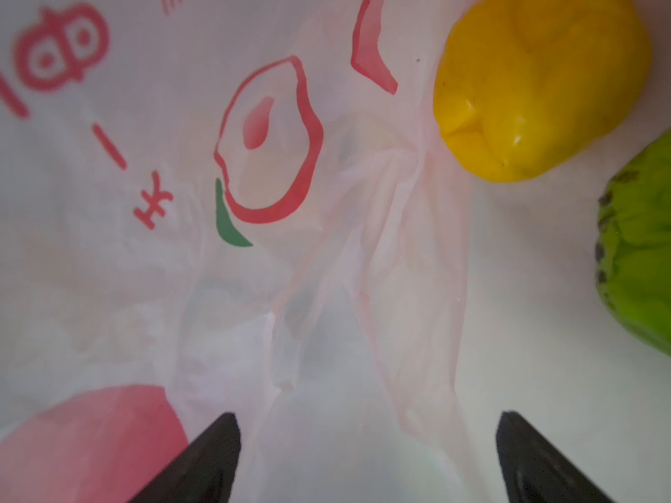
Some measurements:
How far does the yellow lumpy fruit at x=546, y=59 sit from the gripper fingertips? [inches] 5.6 inches
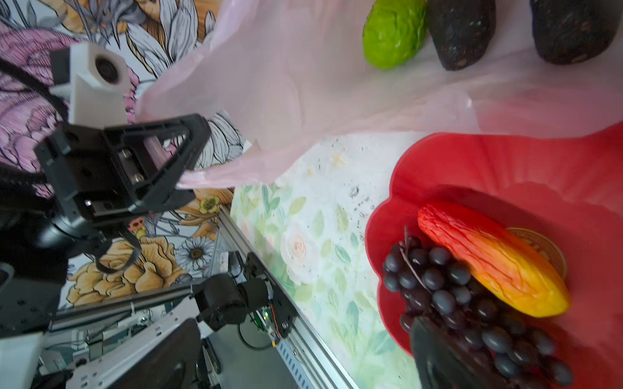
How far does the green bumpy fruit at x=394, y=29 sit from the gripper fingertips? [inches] 10.8 inches
